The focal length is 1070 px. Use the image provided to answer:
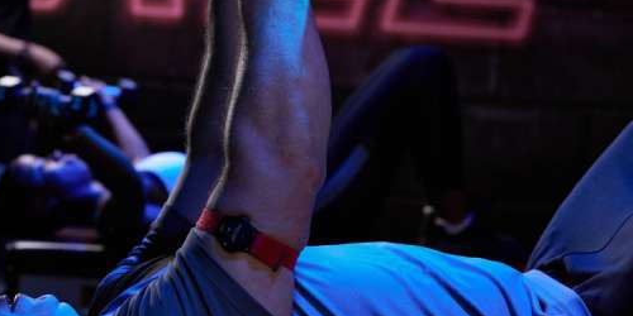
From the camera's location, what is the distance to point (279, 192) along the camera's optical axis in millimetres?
1097

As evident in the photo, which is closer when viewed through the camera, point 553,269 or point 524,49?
point 553,269

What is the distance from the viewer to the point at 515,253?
2.80 m

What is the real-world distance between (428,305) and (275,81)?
0.35 meters

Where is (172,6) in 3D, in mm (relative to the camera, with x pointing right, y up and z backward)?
(-609, 641, -4504)

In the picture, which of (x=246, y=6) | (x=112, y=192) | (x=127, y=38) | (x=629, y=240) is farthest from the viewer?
(x=127, y=38)

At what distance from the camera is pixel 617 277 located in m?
1.36

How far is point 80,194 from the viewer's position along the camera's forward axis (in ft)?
9.50

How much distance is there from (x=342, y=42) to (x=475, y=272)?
330 cm

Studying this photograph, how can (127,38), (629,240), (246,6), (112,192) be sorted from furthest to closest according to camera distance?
(127,38) → (112,192) → (629,240) → (246,6)

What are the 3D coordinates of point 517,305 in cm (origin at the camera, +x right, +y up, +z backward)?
(24, -18, -131)

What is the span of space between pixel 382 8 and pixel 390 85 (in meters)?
2.07

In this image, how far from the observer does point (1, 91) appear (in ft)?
9.26

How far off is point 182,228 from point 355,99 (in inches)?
49.8

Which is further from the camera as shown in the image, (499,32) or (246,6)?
(499,32)

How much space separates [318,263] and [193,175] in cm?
25

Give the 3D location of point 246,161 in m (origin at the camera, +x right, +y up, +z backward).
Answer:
(-0.07, 0.00, -1.09)

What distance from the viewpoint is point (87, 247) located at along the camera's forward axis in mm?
2798

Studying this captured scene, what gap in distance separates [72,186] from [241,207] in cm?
186

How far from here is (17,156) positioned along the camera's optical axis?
3592mm

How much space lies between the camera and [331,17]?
4.55m

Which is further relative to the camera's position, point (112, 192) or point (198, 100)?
point (112, 192)

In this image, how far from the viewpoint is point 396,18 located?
4.59 m
